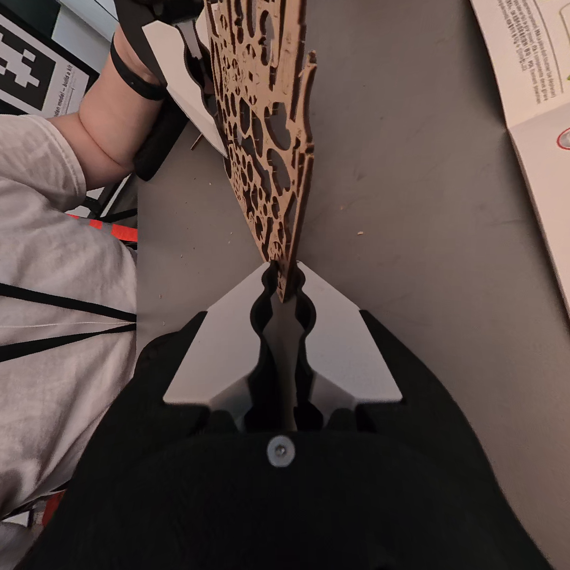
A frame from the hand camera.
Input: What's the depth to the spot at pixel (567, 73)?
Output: Maybe 8.9 centimeters.
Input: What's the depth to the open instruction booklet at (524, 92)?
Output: Maybe 9.6 centimeters.
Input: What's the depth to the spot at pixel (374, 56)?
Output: Maybe 15.3 centimeters.
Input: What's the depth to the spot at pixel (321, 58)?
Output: Maybe 18.3 centimeters.
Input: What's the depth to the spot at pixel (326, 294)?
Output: Maybe 10.4 centimeters.
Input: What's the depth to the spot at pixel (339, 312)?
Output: Maybe 9.5 centimeters.
